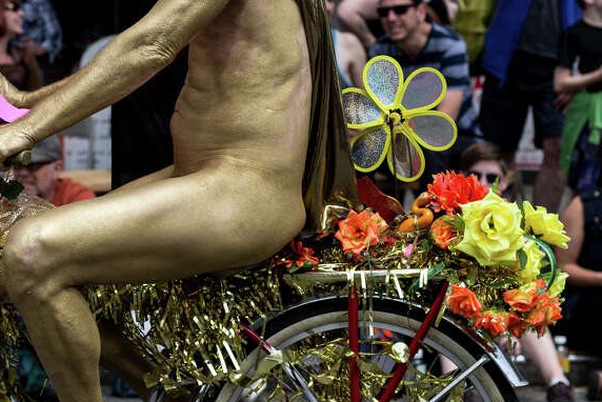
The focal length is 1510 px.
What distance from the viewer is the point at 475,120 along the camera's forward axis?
25.7 feet

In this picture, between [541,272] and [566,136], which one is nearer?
[541,272]

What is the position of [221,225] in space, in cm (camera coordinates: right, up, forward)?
(-19, -6, 357)

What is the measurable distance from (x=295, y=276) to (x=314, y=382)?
28 centimetres

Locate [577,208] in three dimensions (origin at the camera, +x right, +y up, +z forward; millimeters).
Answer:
(1261, -35, 7022)

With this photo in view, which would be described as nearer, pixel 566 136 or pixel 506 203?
pixel 506 203

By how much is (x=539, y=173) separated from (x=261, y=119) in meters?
5.03

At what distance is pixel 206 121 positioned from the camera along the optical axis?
366cm

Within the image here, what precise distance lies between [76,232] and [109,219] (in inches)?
3.3

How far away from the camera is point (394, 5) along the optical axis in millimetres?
7336

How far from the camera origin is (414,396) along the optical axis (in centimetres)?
386

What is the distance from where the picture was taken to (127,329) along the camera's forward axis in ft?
12.5

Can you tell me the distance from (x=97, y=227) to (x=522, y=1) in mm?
4909

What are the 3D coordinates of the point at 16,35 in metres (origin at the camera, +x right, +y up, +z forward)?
(-1.44, 0.84, 7.56)

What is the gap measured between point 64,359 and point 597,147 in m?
4.43

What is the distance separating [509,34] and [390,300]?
14.5 feet

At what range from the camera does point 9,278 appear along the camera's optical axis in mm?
3483

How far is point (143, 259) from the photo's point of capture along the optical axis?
3.55 meters

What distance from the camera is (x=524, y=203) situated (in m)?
3.84

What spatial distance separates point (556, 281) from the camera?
396 cm
